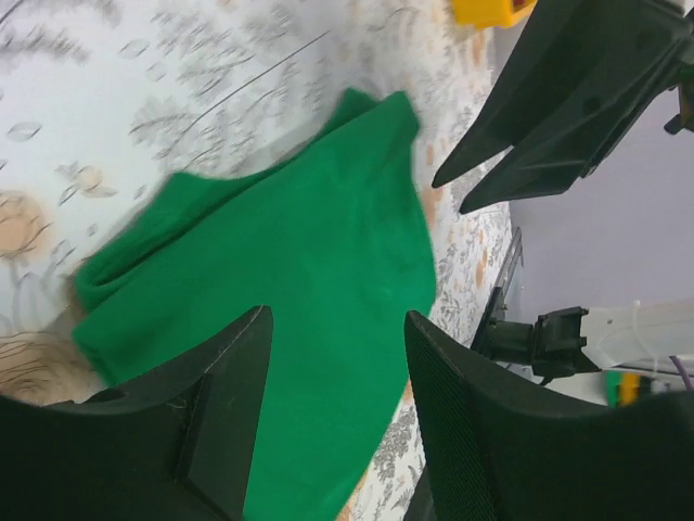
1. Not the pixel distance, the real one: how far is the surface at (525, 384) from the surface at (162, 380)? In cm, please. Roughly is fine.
7 centimetres
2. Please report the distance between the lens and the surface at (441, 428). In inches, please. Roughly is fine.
4 inches
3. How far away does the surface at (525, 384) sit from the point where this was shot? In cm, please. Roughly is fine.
8 centimetres
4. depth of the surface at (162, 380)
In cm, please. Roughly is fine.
8 centimetres
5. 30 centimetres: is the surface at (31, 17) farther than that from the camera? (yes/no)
no
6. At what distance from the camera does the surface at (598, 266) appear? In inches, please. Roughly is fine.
32 inches
